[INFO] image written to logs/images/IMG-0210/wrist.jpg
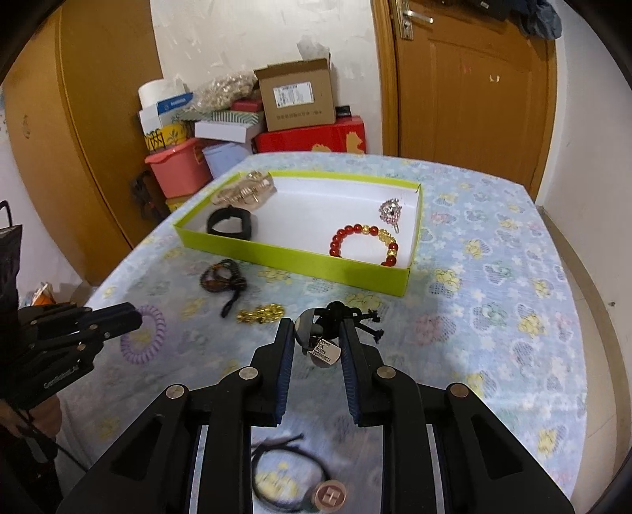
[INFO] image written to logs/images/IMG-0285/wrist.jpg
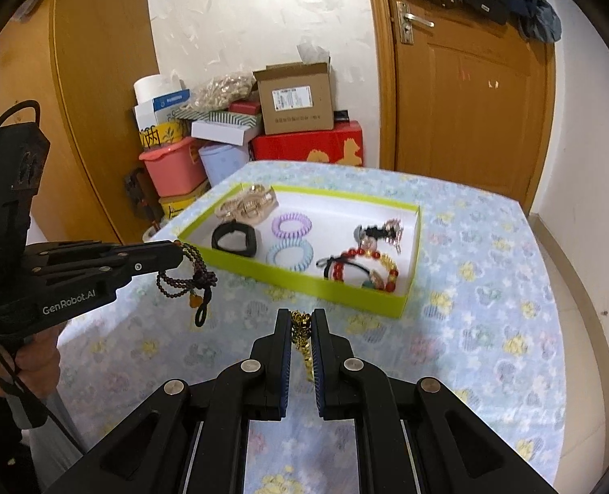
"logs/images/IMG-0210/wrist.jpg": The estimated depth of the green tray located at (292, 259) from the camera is 0.213 metres.
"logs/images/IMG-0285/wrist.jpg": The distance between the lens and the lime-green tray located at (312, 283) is 0.224 metres.
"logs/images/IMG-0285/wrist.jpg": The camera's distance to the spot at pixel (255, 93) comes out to 0.743 metres.
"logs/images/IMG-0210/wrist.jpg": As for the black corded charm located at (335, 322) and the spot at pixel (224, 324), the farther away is the spot at pixel (224, 324).
